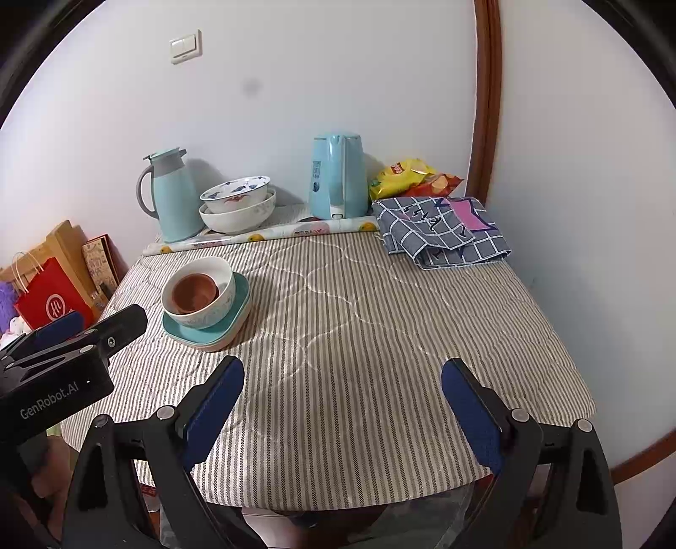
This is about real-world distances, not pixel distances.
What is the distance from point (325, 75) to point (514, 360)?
0.725 metres

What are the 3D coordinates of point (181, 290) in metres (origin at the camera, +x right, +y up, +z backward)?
(-0.243, -0.004, -0.336)

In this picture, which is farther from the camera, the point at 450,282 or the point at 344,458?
the point at 450,282

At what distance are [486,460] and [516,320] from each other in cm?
38.8

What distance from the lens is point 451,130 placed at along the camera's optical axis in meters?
0.604

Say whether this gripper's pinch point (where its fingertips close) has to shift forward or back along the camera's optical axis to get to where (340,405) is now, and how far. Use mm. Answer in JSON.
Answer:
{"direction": "forward", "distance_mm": 155}

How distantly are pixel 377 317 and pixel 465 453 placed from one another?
23.1cm

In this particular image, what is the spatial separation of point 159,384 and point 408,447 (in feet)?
1.126

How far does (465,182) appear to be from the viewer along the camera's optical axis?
0.711 m

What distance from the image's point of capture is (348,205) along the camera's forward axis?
1.849 feet

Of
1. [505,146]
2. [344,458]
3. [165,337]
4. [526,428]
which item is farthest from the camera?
[505,146]

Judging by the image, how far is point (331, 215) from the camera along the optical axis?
57.4cm

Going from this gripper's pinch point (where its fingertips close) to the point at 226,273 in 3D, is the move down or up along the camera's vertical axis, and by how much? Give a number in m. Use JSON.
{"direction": "up", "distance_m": 0.059}

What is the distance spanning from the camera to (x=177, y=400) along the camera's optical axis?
0.276m

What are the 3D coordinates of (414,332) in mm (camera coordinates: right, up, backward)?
(102, -63, -363)

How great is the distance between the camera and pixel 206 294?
346 millimetres

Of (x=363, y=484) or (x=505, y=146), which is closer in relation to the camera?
(x=363, y=484)

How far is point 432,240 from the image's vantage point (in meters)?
0.465

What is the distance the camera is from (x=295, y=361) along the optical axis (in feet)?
1.082

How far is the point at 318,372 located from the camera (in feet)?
1.042

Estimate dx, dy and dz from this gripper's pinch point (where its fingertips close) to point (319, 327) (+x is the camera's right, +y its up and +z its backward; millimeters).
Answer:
(-36, -21, -243)

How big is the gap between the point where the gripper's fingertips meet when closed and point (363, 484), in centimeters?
18.8

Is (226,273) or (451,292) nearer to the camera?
(226,273)

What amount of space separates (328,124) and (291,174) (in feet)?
0.561

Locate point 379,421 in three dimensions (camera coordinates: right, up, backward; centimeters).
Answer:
(4.1, -15.2, -26.8)

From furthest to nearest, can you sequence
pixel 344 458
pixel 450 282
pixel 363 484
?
pixel 450 282 > pixel 344 458 > pixel 363 484

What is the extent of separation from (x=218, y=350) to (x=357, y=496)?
0.874 ft
